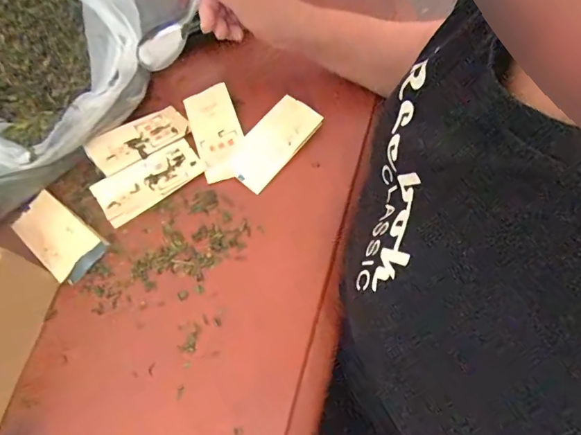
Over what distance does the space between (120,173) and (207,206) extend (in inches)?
3.75

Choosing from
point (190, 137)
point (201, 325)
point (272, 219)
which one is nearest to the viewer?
point (201, 325)

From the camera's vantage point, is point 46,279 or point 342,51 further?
point 342,51

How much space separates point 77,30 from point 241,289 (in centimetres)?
35.3

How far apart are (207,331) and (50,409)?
5.48 inches

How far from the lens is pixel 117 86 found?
431 millimetres

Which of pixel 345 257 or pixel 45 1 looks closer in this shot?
pixel 345 257

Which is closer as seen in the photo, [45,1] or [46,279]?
[46,279]

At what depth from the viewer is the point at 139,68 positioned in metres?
0.45

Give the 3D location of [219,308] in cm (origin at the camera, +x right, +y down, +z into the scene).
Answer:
(-6.5, 8.3, 39.0)

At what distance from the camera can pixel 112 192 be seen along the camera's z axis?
1.413 feet

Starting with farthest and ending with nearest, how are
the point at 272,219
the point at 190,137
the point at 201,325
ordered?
the point at 190,137 → the point at 272,219 → the point at 201,325

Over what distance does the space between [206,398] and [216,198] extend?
0.616 ft

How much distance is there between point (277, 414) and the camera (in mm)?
357

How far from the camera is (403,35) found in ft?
1.51

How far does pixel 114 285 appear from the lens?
0.40 meters

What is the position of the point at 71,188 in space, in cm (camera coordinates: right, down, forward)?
(-22.9, -3.1, 45.0)

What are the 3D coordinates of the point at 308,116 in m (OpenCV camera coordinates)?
(0.019, -0.107, 0.457)

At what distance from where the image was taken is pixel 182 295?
0.39 m

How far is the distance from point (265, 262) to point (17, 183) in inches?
10.13

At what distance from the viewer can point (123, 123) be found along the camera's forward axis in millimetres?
463

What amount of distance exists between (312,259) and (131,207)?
0.19m

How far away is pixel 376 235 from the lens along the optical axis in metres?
0.30
